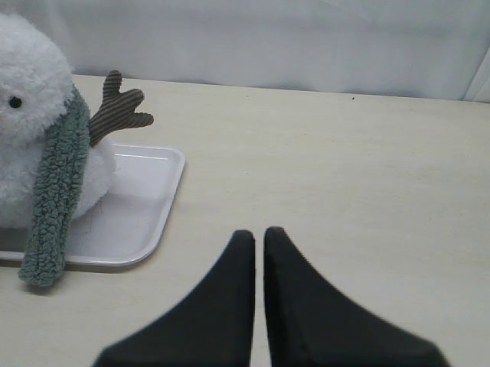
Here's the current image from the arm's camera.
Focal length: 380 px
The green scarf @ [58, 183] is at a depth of 0.307 m.
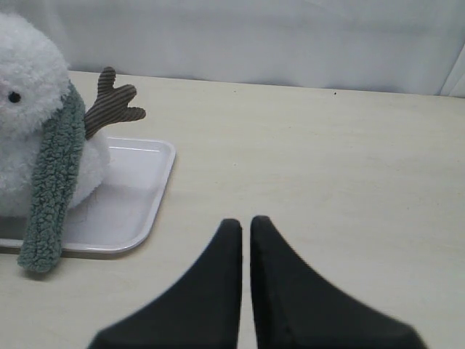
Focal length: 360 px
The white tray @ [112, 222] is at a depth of 0.373 m.
